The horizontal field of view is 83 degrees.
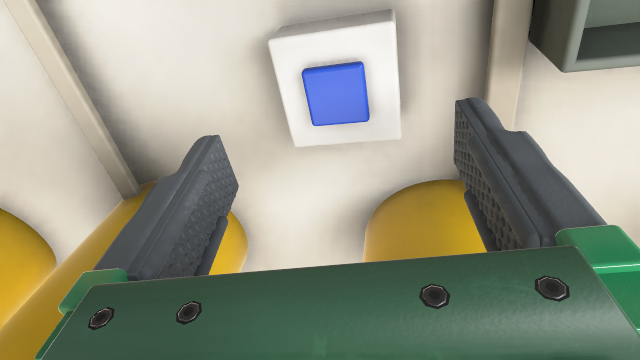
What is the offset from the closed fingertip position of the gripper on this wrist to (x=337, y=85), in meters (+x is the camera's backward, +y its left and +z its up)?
(-0.019, -0.001, 0.031)

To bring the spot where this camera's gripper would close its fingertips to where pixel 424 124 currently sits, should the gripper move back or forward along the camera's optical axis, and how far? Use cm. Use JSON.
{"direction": "forward", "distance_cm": 5.9}

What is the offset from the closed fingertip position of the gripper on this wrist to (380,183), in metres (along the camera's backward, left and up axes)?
(-0.090, -0.033, -0.016)

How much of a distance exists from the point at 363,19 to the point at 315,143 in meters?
0.07

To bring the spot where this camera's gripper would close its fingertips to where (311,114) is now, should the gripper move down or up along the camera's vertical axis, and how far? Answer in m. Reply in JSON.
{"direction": "up", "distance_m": 0.019}

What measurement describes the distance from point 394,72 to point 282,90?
5.6cm

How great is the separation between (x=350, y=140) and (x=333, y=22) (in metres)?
0.06

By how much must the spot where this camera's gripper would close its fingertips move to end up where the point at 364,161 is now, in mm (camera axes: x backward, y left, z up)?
(-81, -22, -2)

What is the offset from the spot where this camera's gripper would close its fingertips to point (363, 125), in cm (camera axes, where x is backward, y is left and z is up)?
(-3.6, -1.6, 1.5)

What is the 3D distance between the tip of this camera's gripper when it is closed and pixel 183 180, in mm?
62

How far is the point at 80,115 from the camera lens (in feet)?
0.75

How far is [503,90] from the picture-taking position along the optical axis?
0.576ft

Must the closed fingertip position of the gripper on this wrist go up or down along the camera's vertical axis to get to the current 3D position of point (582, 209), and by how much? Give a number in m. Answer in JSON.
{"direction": "down", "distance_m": 0.020}

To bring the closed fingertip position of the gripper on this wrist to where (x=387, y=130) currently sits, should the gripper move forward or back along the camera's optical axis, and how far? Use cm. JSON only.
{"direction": "forward", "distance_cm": 3.6}

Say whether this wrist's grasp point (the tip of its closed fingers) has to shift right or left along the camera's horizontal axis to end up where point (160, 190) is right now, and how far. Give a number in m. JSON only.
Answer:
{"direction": "left", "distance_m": 0.060}

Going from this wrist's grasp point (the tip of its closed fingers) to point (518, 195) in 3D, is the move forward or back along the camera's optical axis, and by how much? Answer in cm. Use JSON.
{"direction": "back", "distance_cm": 6.4}

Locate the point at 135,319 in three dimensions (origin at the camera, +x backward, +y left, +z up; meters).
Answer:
(-0.067, 0.034, -0.026)

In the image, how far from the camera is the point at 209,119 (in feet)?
0.77

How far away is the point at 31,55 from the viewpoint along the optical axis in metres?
0.23

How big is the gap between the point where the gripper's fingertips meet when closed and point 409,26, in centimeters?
8.0
